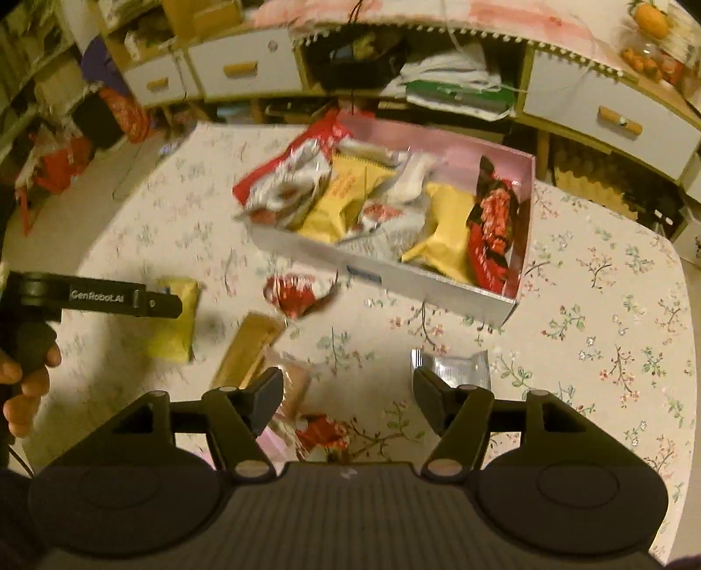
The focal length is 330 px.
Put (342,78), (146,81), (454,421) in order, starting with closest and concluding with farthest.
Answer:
(454,421)
(342,78)
(146,81)

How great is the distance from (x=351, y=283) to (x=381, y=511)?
0.25 m

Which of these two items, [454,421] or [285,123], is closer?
[454,421]

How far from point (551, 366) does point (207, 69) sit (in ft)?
3.52

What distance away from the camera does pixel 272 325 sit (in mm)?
279

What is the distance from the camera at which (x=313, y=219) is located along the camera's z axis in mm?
293

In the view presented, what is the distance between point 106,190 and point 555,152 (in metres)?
1.64

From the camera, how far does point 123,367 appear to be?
0.28m

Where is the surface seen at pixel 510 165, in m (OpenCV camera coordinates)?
(0.184, -0.149, 0.316)

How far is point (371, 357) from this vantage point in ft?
0.85

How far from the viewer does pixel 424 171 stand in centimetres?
31.2

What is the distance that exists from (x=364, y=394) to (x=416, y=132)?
29.6 cm

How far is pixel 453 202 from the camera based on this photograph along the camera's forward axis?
26.9 cm

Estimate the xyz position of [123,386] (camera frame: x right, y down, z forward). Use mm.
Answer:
(-231, 91, 268)

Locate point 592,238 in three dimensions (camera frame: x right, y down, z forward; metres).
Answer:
(0.274, -0.066, 0.286)

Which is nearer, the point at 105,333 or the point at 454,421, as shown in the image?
the point at 454,421

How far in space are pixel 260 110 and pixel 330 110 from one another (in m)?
0.25

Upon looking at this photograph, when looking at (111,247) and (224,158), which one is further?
(224,158)

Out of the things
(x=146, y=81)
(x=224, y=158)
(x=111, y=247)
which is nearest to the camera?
(x=111, y=247)

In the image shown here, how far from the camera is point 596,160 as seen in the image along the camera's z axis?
2.283ft

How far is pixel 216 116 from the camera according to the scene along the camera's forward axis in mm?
963

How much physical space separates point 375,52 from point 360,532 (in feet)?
2.71

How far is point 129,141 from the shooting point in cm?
119.3
